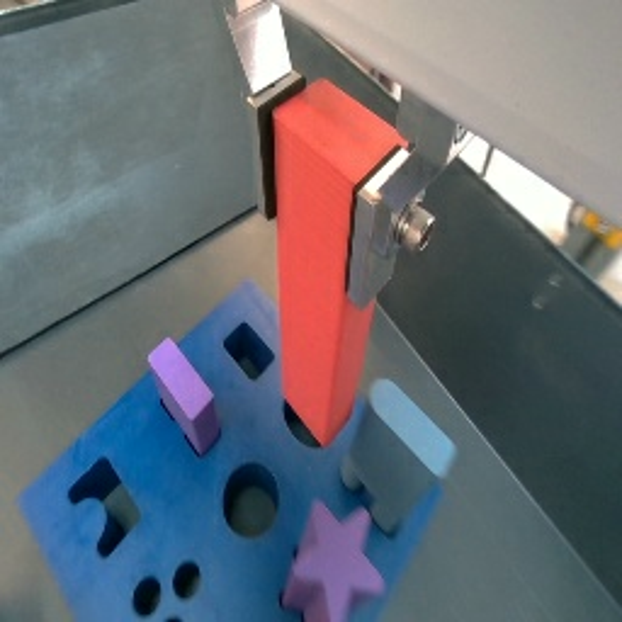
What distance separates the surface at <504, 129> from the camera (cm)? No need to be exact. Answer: Roughly 7 centimetres
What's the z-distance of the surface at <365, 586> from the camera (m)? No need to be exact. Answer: Roughly 0.18 metres
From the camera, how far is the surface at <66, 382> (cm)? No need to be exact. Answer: Roughly 37 centimetres
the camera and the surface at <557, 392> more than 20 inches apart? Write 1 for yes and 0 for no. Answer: 0
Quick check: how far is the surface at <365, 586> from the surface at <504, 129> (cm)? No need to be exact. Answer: Roughly 17 centimetres
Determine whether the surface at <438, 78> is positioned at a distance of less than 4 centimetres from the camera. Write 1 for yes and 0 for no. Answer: 0
